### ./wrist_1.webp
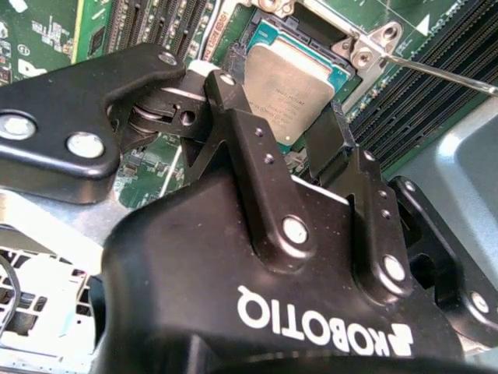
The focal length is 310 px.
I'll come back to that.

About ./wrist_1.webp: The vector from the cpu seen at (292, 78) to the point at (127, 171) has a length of 119 mm.
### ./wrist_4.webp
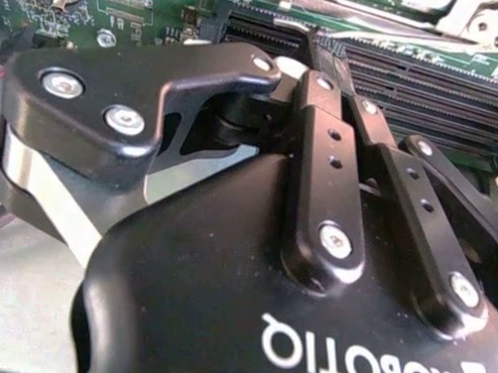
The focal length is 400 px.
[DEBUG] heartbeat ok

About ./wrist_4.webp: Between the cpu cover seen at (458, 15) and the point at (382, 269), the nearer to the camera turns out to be the point at (382, 269).
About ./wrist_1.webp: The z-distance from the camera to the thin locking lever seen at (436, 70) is 106 mm.
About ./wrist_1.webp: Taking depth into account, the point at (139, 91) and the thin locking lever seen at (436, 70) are 98 mm apart.
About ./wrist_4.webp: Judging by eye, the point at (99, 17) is 161 mm from the camera.
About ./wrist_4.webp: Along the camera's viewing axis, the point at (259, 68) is 101 mm out.
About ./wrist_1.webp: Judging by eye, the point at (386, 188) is 94 mm from the camera.
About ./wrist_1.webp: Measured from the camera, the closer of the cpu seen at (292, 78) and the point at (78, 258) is the point at (78, 258).
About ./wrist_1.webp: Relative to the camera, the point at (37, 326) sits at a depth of 213 mm.
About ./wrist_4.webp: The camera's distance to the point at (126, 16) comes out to 158 mm.
